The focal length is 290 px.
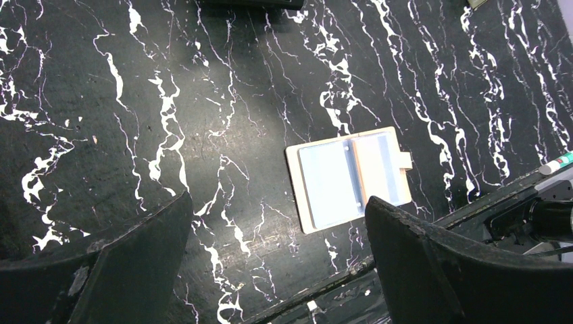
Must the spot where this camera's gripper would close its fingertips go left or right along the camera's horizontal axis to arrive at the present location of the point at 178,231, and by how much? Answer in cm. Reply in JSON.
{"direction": "left", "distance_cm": 4.3}

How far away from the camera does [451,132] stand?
427mm

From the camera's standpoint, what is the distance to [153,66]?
12.19 inches

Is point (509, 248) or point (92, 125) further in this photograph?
point (509, 248)

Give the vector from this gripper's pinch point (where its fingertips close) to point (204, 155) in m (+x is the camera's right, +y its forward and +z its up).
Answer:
(-0.081, 0.168, 0.028)

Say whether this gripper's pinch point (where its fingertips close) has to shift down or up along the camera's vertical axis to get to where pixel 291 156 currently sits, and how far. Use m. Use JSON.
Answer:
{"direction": "up", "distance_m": 0.028}

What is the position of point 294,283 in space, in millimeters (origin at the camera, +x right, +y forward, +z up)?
(16, 334, -137)

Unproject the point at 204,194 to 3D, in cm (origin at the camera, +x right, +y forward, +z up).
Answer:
(-8.2, 31.3, -3.1)

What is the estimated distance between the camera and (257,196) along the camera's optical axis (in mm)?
330

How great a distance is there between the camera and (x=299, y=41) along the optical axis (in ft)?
1.197

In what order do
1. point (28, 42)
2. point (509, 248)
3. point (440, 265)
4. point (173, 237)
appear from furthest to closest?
point (509, 248), point (28, 42), point (173, 237), point (440, 265)

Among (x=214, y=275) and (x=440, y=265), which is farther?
(x=214, y=275)

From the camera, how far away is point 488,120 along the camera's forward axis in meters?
0.454

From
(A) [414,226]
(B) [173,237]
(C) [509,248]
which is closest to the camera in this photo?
(A) [414,226]

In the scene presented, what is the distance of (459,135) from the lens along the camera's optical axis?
432 mm

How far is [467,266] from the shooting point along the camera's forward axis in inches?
2.66

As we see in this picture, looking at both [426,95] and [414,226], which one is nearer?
[414,226]

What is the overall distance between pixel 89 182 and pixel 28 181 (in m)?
0.049

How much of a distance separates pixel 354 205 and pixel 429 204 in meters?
0.125

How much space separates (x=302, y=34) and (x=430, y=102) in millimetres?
210

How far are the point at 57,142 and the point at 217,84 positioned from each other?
0.549ft

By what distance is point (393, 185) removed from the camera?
0.370 metres

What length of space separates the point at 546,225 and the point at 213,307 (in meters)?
0.484

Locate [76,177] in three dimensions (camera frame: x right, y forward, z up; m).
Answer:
(-0.197, 0.278, -0.012)

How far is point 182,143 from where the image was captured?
1.021ft

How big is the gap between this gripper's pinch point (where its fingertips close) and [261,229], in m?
0.188

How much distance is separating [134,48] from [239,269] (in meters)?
0.261
